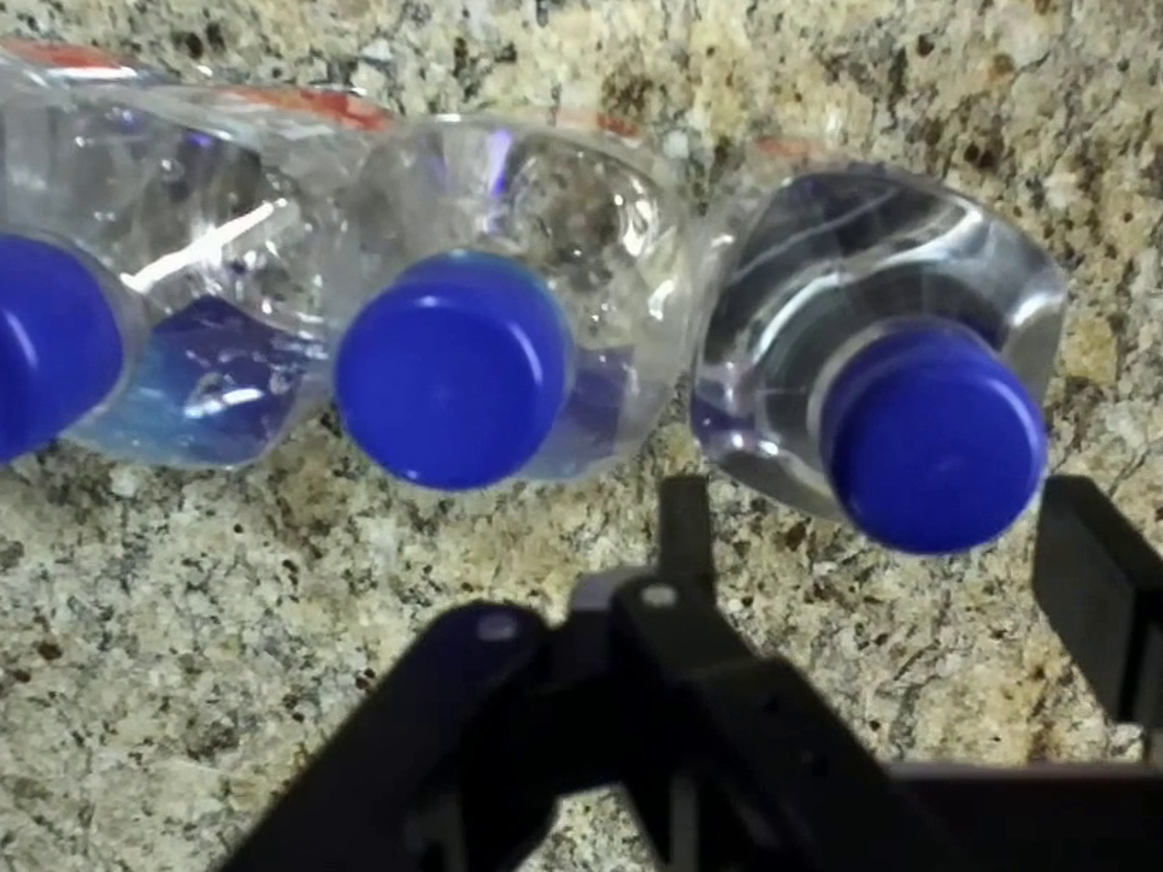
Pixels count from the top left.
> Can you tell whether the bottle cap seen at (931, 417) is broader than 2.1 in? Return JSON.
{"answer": false}
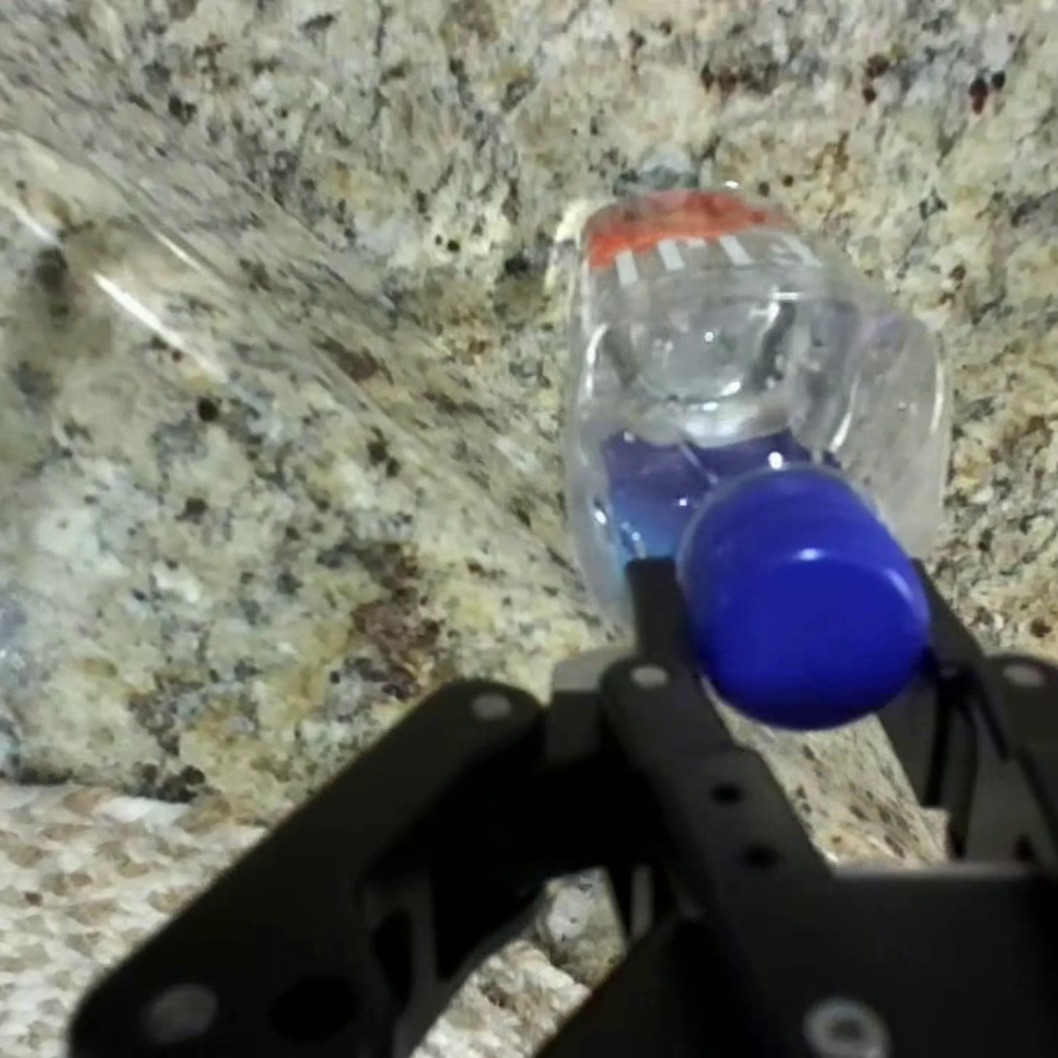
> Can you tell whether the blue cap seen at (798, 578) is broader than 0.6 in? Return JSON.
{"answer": true}
